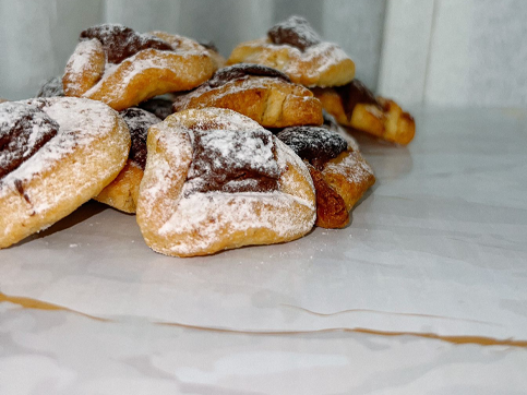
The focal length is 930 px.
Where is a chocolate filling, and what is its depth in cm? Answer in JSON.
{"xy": [232, 162], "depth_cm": 36.2}
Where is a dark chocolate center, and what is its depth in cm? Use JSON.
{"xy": [122, 42], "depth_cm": 44.5}
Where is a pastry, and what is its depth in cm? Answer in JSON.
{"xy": [219, 184], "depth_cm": 36.3}
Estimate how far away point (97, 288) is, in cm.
33.9
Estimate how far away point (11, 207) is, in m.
0.348
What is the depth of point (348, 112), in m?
0.523
